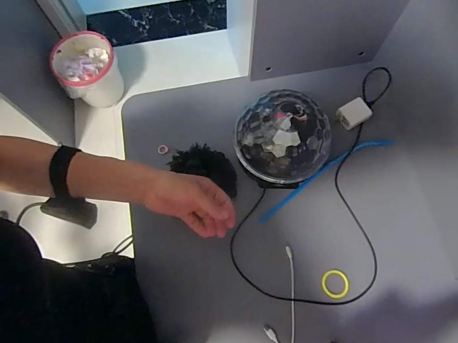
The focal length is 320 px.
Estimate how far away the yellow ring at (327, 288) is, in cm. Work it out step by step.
Endpoints: (335, 269), (335, 299)
Actual span: about 5.1 cm
Span in pixels = 299 - 269 = 30 px
Depth = focal length * actual span / span in pixels = 320 * 5.1 / 30 = 54.4 cm
